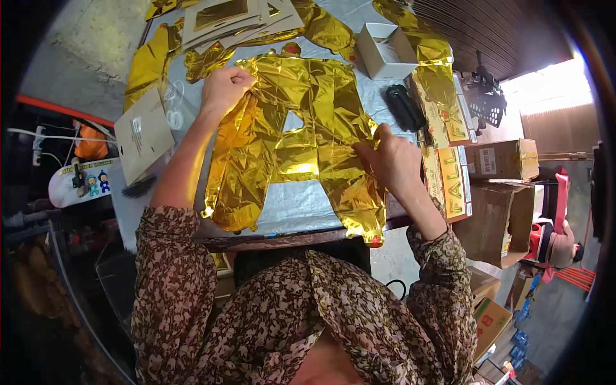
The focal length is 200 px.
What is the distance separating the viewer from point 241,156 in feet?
1.202

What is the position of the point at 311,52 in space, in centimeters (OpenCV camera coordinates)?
(1.7, -31.3, 36.3)

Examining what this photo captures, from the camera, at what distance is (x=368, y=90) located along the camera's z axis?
0.374 meters

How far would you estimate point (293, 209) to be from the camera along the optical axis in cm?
37.4

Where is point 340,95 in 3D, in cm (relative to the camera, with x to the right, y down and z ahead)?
(7.5, -19.8, 36.9)

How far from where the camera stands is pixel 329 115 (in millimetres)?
368

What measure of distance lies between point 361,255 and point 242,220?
38.2 cm

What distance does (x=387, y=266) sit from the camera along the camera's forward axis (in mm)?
1176

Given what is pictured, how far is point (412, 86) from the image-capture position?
36.4 centimetres

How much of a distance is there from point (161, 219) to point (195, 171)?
3.73 inches

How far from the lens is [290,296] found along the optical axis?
0.793 feet

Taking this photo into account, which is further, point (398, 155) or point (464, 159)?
point (464, 159)

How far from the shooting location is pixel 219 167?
0.362m

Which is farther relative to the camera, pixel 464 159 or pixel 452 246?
pixel 464 159

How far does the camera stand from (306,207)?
37.7 cm

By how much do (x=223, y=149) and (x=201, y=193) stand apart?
0.321 ft

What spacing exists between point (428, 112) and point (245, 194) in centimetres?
43.3

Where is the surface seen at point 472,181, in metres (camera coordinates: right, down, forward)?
(1.371, -0.085, 1.173)

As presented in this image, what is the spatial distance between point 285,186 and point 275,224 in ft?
0.243

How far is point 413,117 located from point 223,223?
460mm
